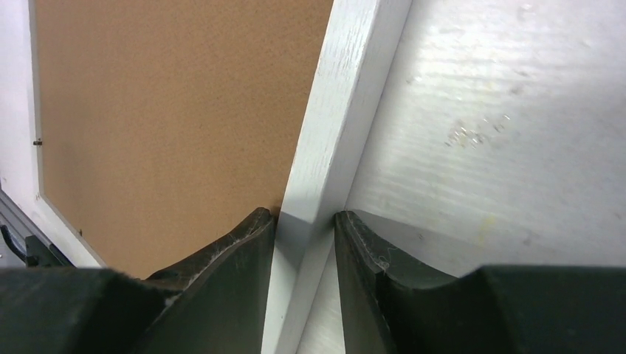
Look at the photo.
[INFO] deeper object, the surface at (592, 250) vs the surface at (169, 185): the surface at (169, 185)
[INFO] deeper object, the surface at (155, 124) vs the surface at (607, 164): the surface at (155, 124)
[INFO] deeper object, the surface at (91, 74) vs the surface at (209, 91): the surface at (91, 74)
[INFO] the surface at (197, 207) depth estimate: 18.8 cm
[INFO] dist the surface at (91, 74) to the surface at (592, 250): 30.7 cm
